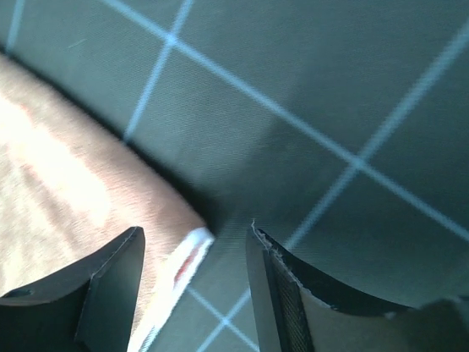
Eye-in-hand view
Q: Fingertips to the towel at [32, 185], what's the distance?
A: The gap from the gripper tips to the towel is around 131 mm.
